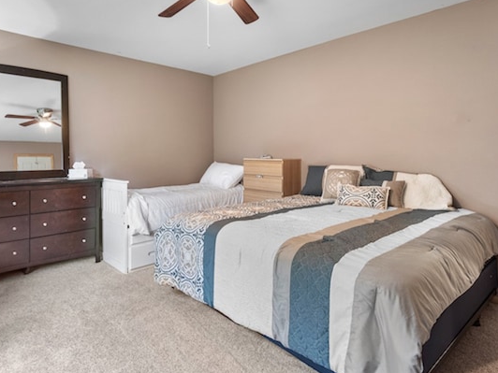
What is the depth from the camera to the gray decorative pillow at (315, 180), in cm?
333.4
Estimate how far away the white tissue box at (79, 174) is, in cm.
326.8
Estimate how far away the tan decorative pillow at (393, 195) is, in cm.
264.3
